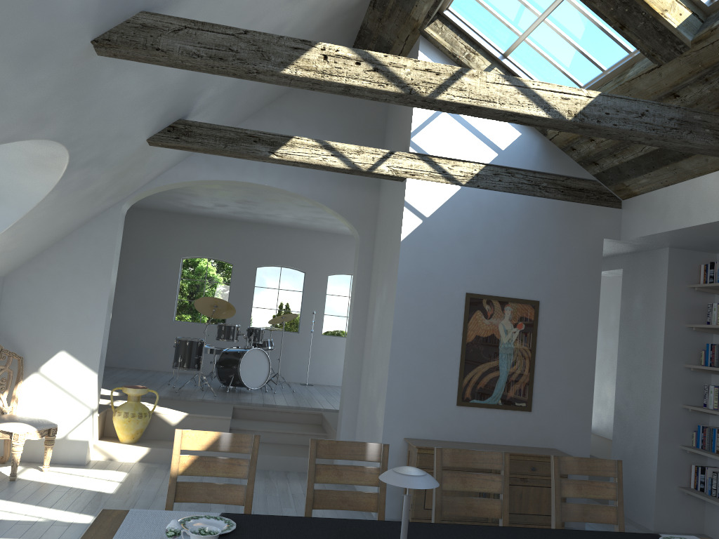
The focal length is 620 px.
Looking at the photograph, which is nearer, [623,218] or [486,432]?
[486,432]

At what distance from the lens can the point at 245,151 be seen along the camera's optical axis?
18.3ft

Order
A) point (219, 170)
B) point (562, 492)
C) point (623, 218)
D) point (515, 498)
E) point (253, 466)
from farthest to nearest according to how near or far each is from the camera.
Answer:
point (219, 170) → point (623, 218) → point (515, 498) → point (562, 492) → point (253, 466)

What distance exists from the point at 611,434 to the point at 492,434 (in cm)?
370

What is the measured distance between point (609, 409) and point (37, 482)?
23.4 ft

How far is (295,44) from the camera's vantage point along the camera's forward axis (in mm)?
3699

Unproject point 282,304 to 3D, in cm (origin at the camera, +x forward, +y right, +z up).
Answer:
(1201, -148, -68)

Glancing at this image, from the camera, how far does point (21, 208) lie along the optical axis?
16.9ft

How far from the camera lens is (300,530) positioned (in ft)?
9.00

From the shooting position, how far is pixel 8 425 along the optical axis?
18.4ft

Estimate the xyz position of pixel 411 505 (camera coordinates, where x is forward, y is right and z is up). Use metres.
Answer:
(5.29, 0.44, -2.01)

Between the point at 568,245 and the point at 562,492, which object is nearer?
the point at 562,492

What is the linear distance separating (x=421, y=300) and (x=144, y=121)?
2842 mm

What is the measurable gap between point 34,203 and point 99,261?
1.42 metres

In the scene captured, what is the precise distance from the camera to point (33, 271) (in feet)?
20.9

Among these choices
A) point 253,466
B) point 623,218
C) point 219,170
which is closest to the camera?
point 253,466

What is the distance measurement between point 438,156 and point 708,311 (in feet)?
10.0

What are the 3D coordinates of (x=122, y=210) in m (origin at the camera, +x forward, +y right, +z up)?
(6.63, -2.52, 0.62)

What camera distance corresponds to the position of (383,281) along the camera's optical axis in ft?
20.8

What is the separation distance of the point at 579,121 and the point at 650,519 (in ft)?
13.8

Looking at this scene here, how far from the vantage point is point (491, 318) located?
5.85 m

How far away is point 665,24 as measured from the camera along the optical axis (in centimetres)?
406

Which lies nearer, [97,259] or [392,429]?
[392,429]
